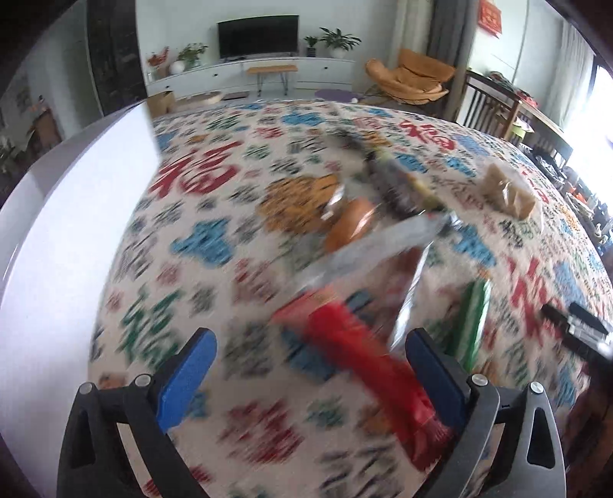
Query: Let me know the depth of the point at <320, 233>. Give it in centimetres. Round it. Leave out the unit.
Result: 20
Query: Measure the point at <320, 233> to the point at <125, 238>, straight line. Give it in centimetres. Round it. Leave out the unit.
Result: 20
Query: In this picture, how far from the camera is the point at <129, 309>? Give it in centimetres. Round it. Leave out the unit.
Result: 15
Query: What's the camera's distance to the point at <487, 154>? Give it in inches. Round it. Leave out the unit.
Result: 14
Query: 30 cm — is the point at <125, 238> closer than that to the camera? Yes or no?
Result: yes
